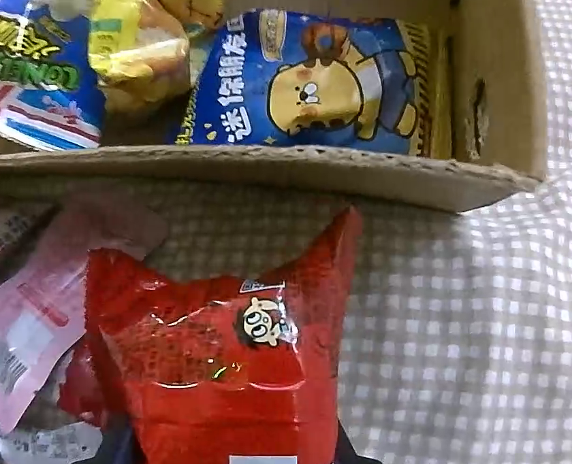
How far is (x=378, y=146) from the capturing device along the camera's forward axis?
0.140 meters

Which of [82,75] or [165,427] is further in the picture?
[82,75]

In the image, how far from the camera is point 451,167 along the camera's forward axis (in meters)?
0.080

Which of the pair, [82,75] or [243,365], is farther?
[82,75]

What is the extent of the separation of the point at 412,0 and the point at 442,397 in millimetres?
161

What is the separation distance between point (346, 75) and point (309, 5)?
55 mm

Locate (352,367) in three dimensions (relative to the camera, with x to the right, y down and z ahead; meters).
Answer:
(0.023, 0.043, 0.132)

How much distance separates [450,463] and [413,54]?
146mm

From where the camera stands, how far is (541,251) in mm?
135

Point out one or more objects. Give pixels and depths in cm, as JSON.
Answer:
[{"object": "glossy red foil snack bag", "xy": [221, 382], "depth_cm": 8.4}]

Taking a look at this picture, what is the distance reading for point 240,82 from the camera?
150 mm

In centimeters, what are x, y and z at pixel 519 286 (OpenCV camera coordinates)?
(8.2, 1.5, 12.9)

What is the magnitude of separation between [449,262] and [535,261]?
0.115 ft

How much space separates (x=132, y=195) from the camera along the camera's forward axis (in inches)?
6.49

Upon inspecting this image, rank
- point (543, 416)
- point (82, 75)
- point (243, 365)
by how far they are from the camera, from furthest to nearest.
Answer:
1. point (82, 75)
2. point (543, 416)
3. point (243, 365)

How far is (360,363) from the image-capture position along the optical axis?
5.18 inches

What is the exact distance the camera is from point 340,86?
144mm

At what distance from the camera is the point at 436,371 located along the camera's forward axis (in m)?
0.126
